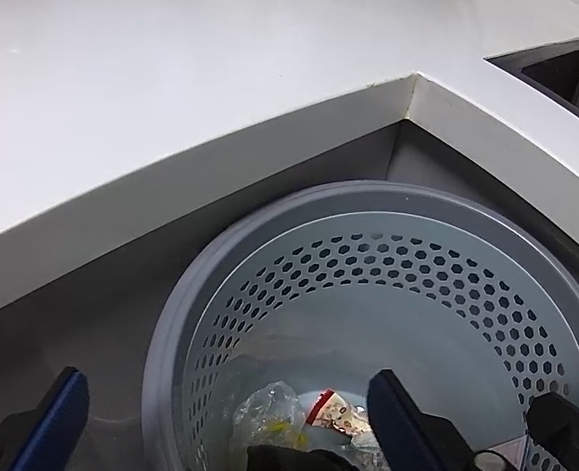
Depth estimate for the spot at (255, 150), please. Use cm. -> 20.6
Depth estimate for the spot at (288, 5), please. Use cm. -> 34.4
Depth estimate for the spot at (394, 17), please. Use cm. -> 35.7
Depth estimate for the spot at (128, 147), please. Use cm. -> 17.2
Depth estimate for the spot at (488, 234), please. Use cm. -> 27.3
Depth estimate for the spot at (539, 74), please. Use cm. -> 36.1
